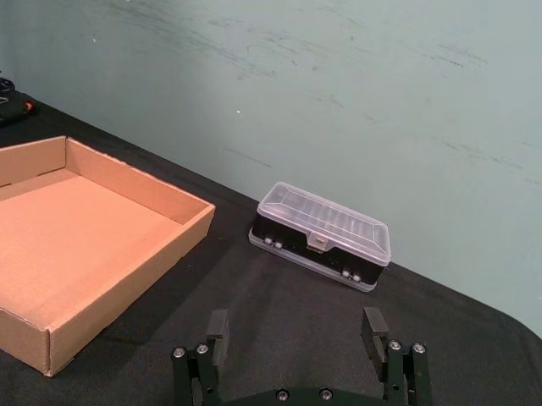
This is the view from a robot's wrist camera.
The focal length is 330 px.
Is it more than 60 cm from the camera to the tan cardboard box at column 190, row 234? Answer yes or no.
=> no
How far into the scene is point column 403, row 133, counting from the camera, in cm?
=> approximately 62.9 cm
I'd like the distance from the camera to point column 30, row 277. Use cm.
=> approximately 25.2 cm
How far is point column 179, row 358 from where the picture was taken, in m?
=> approximately 0.129 m
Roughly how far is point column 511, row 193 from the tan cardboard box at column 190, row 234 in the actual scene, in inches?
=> approximately 23.2 in
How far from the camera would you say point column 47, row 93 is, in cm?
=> approximately 90.0 cm
